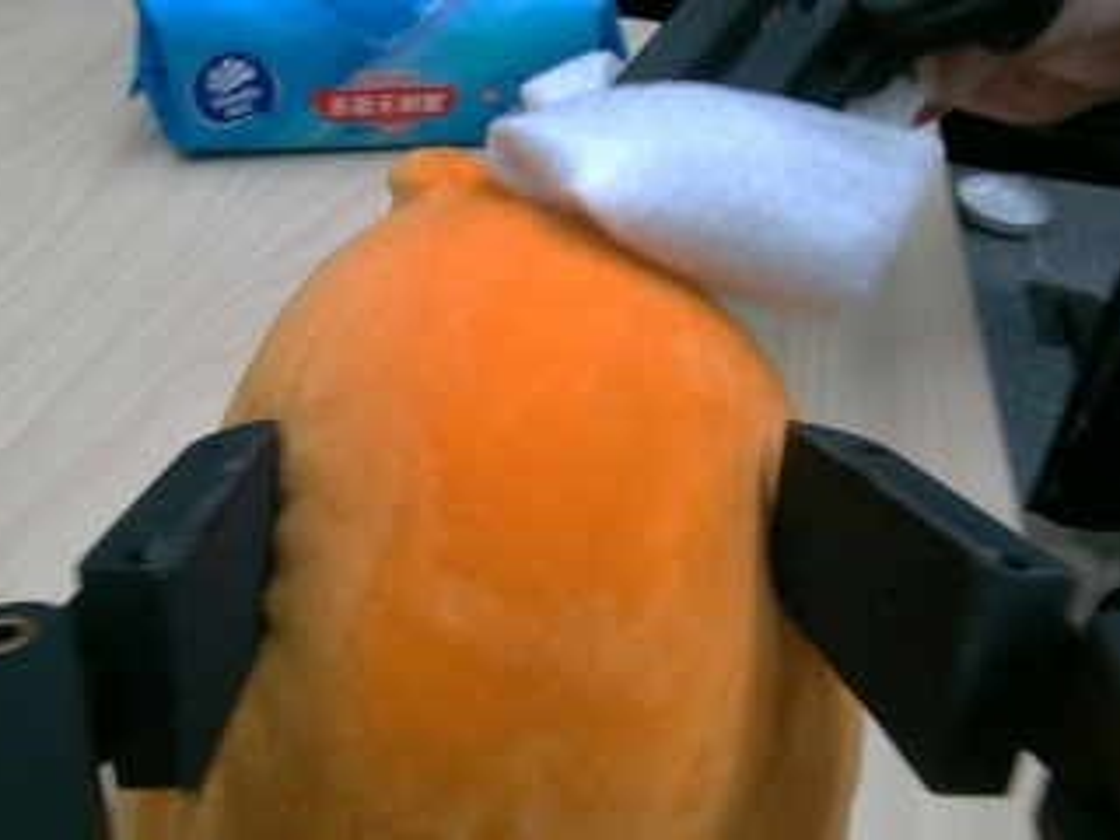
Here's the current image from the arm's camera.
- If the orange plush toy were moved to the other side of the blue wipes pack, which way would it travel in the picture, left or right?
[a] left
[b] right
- a
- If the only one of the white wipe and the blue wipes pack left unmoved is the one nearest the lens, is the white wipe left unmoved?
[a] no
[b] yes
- b
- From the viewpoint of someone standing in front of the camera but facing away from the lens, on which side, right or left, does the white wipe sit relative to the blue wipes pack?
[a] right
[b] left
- a
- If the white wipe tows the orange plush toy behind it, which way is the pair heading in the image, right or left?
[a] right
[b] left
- a
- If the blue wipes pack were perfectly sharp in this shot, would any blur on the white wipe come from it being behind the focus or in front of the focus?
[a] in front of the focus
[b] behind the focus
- a
